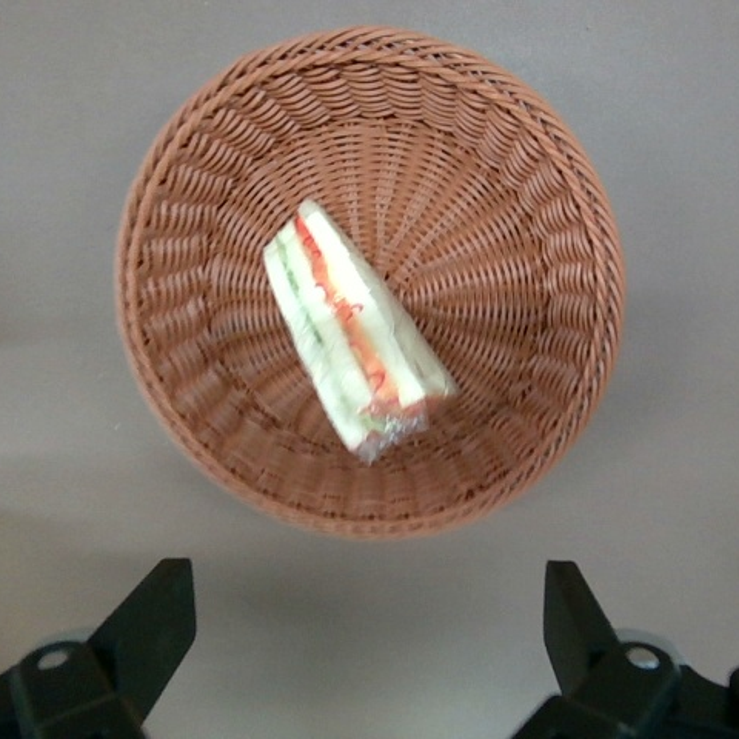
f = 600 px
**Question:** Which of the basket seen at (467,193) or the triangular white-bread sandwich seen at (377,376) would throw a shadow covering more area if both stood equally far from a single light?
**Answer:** the basket

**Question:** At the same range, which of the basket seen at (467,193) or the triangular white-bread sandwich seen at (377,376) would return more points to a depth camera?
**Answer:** the basket

